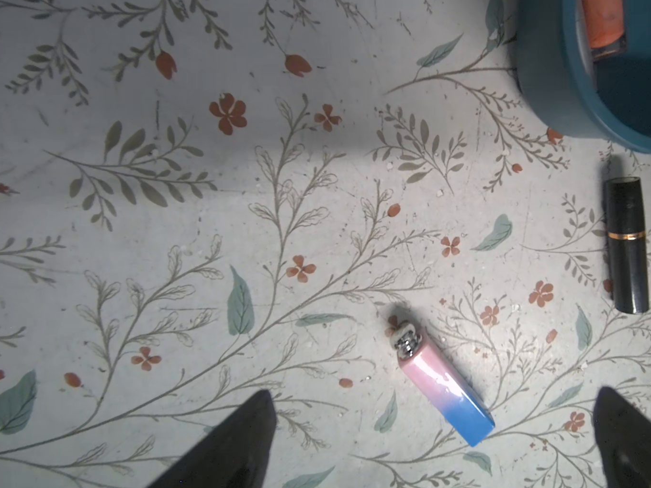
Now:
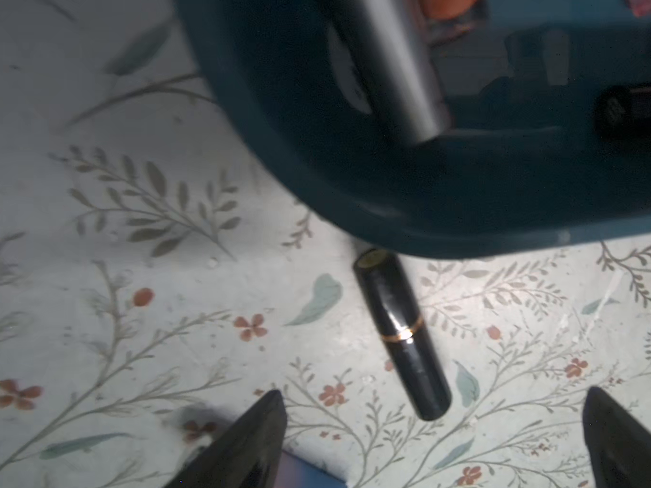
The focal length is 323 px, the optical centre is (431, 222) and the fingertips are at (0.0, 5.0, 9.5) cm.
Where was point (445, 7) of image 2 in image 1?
[601, 39]
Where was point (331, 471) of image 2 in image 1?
[475, 387]
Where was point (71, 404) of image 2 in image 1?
[327, 284]
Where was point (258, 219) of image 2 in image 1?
[473, 167]
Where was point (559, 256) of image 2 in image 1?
out of view
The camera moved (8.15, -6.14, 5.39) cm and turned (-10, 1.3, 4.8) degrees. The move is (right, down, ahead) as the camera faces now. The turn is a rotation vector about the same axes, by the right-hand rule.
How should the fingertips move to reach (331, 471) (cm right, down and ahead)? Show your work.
Match in image 1: (475, 387)
Lens distortion: small
Without the rotation = (475, 387) rotated by (10, -1.3, -4.8) degrees = (475, 317)
Parallax in y = 317 - 471 = -154 px
Pixels from centre = 317 - 222 = 95 px
Depth = (focal length * move down - pixels from centre * move ahead) / parallax = (323 * (-6.14) - 95 * 5.39) / (-154) = (-1983.22 - 512.05) / (-154) = -2495.27 / (-154) = 16.2 cm
Right of the camera: about -5.0 cm
Down from the camera: about 11.7 cm
Offset = (right, down, depth) - fingertips = (-5.0, 11.7, 16.2) - (0.0, 5.0, 9.5) = (-5.0, 6.7, 6.7) cm
Would the fingertips close on that exact spot? no
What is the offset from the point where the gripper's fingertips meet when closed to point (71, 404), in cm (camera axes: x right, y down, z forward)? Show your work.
Match in image 1: (327, 284)
Lens distortion: small
Without the rotation = (327, 284) rotated by (10, -1.3, -4.8) degrees = (324, 236)
Parallax in x = 324 - 71 = 253 px
Pixels from centre = 324 - 431 = -107 px
Depth = (focal length * move right - pixels from centre * move ahead) / parallax = (323 * 8.15 - (-107) * 5.39) / 253 = (2632.45 - (-576.73)) / 253 = 3209.18 / 253 = 12.7 cm
Right of the camera: about -14.2 cm
Down from the camera: about 6.8 cm
Offset = (right, down, depth) - fingertips = (-14.2, 6.8, 12.7) - (0.0, 5.0, 9.5) = (-14.2, 1.8, 3.2) cm
Would the fingertips close on that exact spot? no
